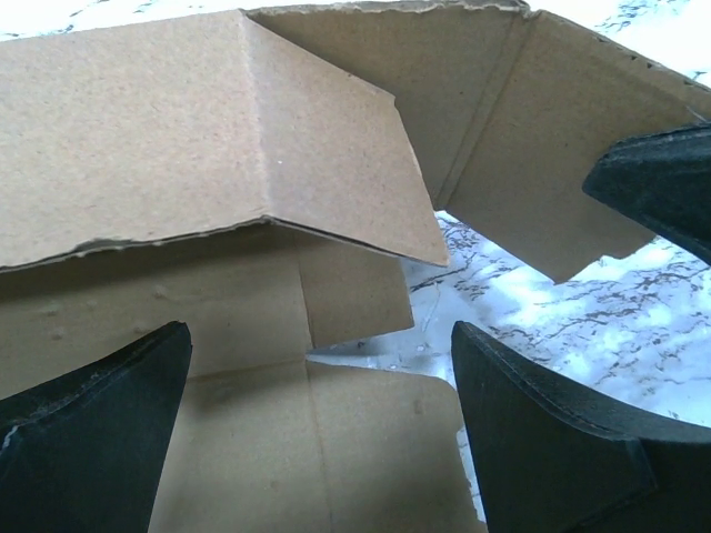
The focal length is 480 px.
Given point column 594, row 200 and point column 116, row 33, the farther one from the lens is point column 594, row 200.
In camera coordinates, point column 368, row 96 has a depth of 11 cm.
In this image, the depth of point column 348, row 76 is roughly 11 cm.
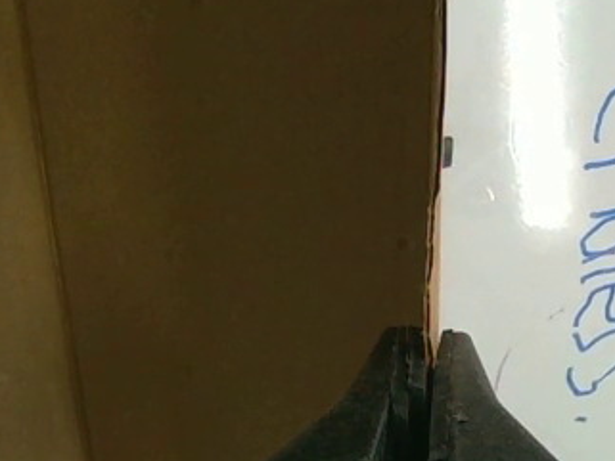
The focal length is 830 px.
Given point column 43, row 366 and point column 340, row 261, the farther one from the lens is point column 43, row 366.
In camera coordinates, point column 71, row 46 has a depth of 18 cm.
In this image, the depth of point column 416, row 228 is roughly 16 cm.
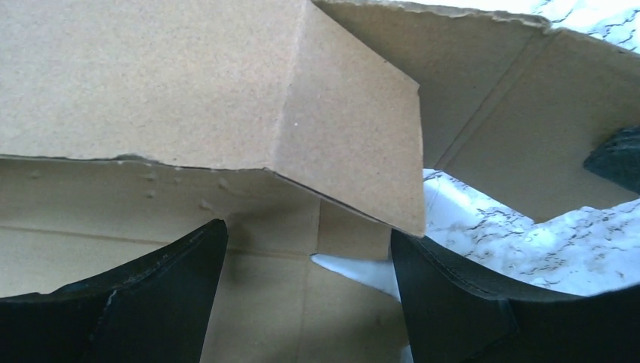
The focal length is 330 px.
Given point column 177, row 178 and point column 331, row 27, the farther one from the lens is point column 177, row 178.
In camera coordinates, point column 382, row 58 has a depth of 9 cm.
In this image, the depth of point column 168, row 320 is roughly 9 cm.
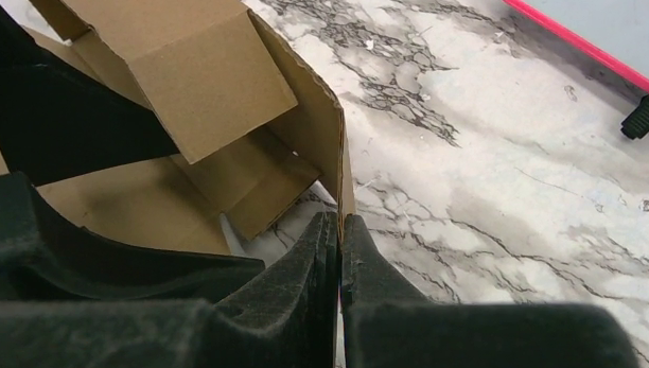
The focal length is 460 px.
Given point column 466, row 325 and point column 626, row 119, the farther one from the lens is point column 626, row 119.
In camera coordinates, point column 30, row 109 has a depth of 19 cm.
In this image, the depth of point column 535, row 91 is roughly 27 cm.
